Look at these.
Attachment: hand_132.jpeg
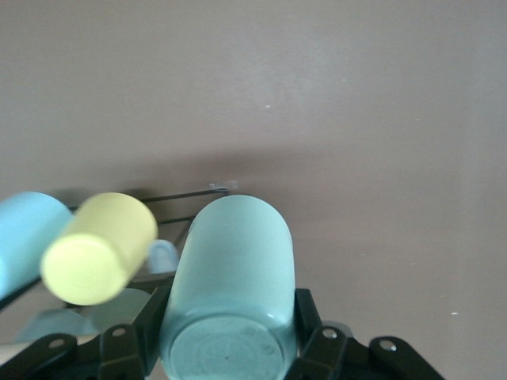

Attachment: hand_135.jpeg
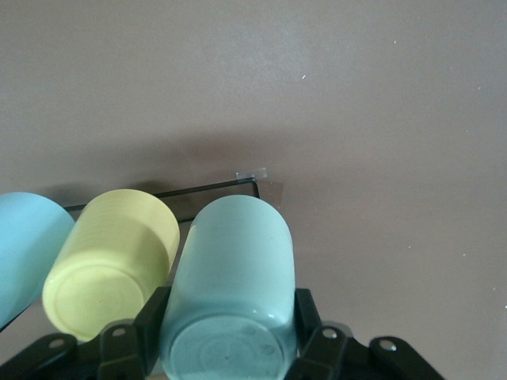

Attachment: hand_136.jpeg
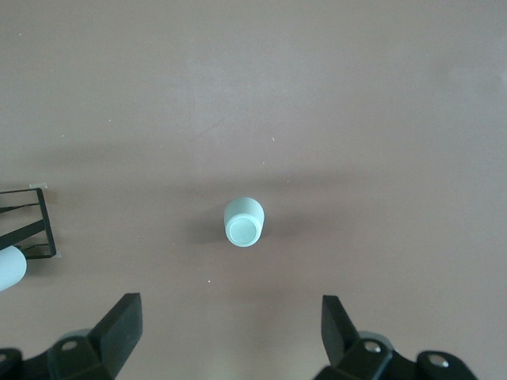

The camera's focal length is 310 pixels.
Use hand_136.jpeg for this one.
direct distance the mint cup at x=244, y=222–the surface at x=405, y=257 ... 33.7 cm
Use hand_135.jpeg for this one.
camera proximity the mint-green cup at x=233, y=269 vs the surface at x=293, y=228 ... the mint-green cup at x=233, y=269
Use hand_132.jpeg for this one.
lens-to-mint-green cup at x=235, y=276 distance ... 13.1 cm
